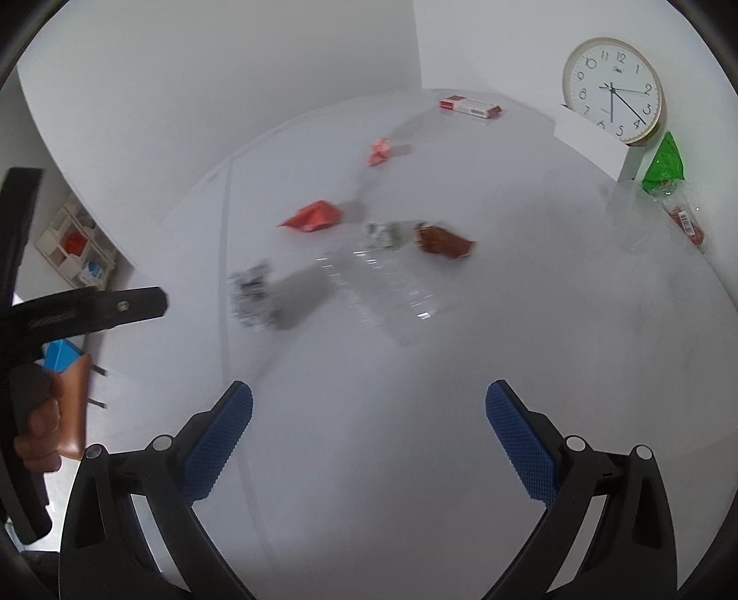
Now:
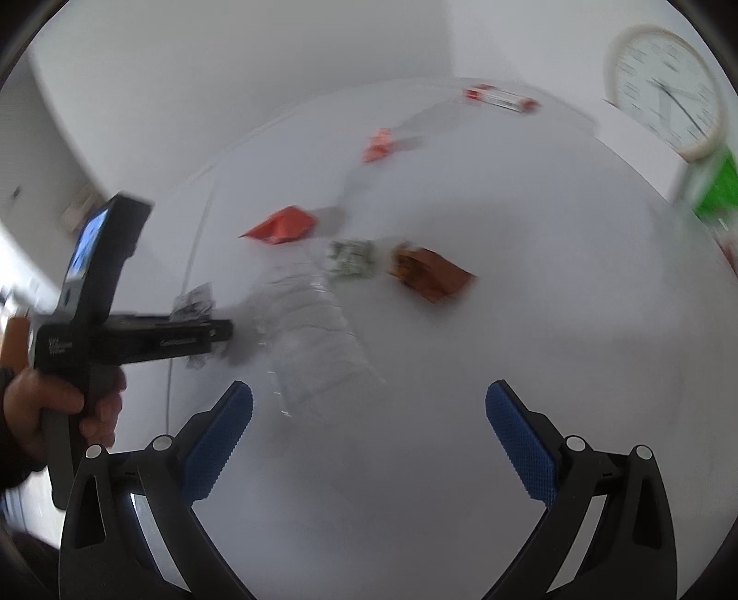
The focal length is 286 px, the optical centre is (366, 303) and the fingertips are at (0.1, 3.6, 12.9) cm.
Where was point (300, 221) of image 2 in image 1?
[331, 211]
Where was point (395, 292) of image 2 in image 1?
[420, 256]
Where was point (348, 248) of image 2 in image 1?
[380, 227]
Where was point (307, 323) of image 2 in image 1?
[359, 284]
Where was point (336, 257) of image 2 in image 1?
[370, 235]
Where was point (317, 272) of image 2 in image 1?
[358, 247]
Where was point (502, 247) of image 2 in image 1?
[491, 222]
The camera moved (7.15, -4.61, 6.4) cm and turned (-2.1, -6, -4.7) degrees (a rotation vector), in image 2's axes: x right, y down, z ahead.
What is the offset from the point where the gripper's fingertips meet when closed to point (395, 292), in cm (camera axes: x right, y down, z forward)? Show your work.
Match in image 1: (420, 256)
Lens distortion: small
Without the rotation = (420, 256) rotated by (2.1, 6, 4.7) degrees = (456, 250)
Shift in x = 456 − 395 = 61 px
Pixels from centre = 456 − 366 = 90 px
Depth = (focal length × move right − pixels from centre × move ahead) / shift = (286 × 7.15 − 90 × 6.4) / 61 = (2044.9 − 576) / 61 = 1468.9 / 61 = 24.1 cm
Right of the camera = (x − centre x) × depth / focal length = (395 − 366) × 24.1 / 286 = 2.4 cm
Down from the camera = (y − centre y) × depth / focal length = (292 − 303) × 24.1 / 286 = -0.9 cm
From the fingertips = (right, down, depth) − fingertips = (2.4, -0.9, 24.1) − (0.1, 3.6, 12.9) = (2.3, -4.5, 11.2) cm
Is that point where the fingertips would close? no
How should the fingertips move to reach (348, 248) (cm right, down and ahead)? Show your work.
Match in image 1: (380, 227)
Lens distortion: small
Without the rotation = (380, 227) rotated by (2.1, 6, 4.7) degrees = (417, 217)
Shift in x = 417 − 348 = 69 px
Pixels from centre = 417 − 366 = 51 px
Depth = (focal length × move right − pixels from centre × move ahead) / shift = (286 × 7.15 − 51 × 6.4) / 69 = (2044.9 − 326.4) / 69 = 1718.5 / 69 = 24.9 cm
Right of the camera = (x − centre x) × depth / focal length = (348 − 366) × 24.9 / 286 = -1.6 cm
Down from the camera = (y − centre y) × depth / focal length = (248 − 303) × 24.9 / 286 = -4.8 cm
From the fingertips = (right, down, depth) − fingertips = (-1.6, -4.8, 24.9) − (0.1, 3.6, 12.9) = (-1.7, -8.4, 12.0) cm
Is that point where the fingertips would close? no
